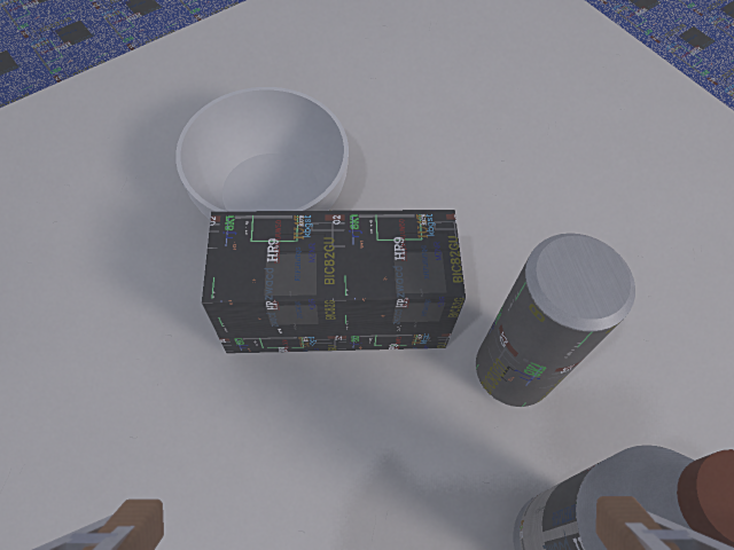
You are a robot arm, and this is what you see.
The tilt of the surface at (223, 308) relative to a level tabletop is 90°.
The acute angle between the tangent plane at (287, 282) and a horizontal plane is 0°.
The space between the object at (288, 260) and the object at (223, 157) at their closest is 11 mm.
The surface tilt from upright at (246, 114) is 12°.
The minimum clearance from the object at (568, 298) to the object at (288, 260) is 21 mm.
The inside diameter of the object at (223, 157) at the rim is 111 mm.
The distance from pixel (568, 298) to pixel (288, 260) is 155 mm.
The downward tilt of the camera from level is 62°.
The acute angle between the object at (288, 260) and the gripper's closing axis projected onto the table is 2°.
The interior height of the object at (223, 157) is 48 mm.
